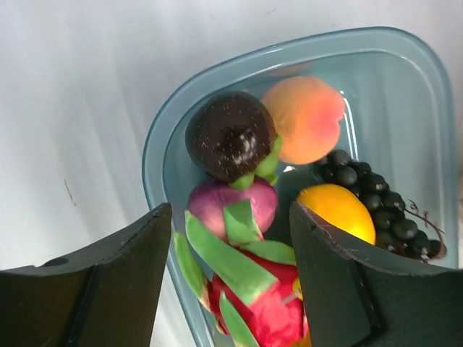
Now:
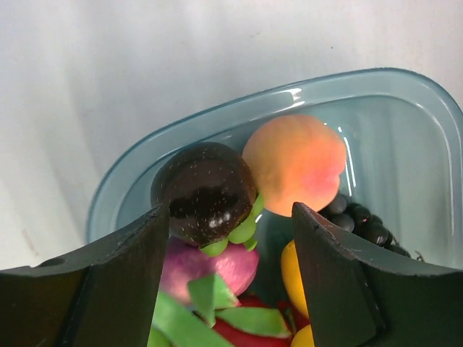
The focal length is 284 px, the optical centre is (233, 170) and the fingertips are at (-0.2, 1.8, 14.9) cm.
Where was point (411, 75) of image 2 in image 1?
[397, 32]
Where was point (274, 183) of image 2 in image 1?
[286, 128]
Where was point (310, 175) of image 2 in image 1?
[316, 118]
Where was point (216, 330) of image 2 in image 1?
[246, 254]
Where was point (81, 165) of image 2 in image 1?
[120, 122]
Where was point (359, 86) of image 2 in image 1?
[356, 42]
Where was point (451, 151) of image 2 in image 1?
[436, 101]
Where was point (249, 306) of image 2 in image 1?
[271, 240]
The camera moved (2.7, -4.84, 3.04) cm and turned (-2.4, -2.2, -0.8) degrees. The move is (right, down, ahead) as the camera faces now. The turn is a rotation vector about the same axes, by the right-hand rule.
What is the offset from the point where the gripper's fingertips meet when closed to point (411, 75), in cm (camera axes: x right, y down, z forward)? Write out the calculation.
Match in image 1: (397, 32)
Lens distortion: small
Corrected for the turn = (397, 32) rotated by (2.4, 2.2, 0.8) degrees = (418, 16)
Shift in y = 16 - 75 = -59 px
Pixels from centre = 16 - 170 = -154 px
Depth = (focal length * move down - pixels from centre * move ahead) / shift = (284 * (-4.84) - (-154) * 3.04) / (-59) = (-1374.56 - (-468.16)) / (-59) = -906.4 / (-59) = 15.4 cm
Right of the camera = (x - centre x) * depth / focal length = (411 - 233) * 15.4 / 284 = 9.7 cm
Down from the camera = (y - centre y) * depth / focal length = (75 - 170) * 15.4 / 284 = -5.2 cm
Offset = (right, down, depth) - fingertips = (9.7, -5.2, 15.4) - (-0.2, 1.8, 14.9) = (9.9, -7.0, 0.5) cm
Would the fingertips close on that exact spot? no
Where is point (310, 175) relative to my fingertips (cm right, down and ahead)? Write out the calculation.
Match in image 1: (316, 118)
Lens distortion: small
Corrected for the turn = (316, 118) rotated by (2.4, 2.2, 0.8) degrees = (330, 106)
Shift in y = 106 - 175 = -69 px
Pixels from centre = 106 - 170 = -64 px
Depth = (focal length * move down - pixels from centre * move ahead) / shift = (284 * (-4.84) - (-64) * 3.04) / (-69) = (-1374.56 - (-194.56)) / (-69) = -1180 / (-69) = 17.1 cm
Right of the camera = (x - centre x) * depth / focal length = (310 - 233) * 17.1 / 284 = 4.6 cm
Down from the camera = (y - centre y) * depth / focal length = (175 - 170) * 17.1 / 284 = 0.3 cm
Offset = (right, down, depth) - fingertips = (4.6, 0.3, 17.1) - (-0.2, 1.8, 14.9) = (4.8, -1.5, 2.2) cm
Would the fingertips close on that exact spot? no
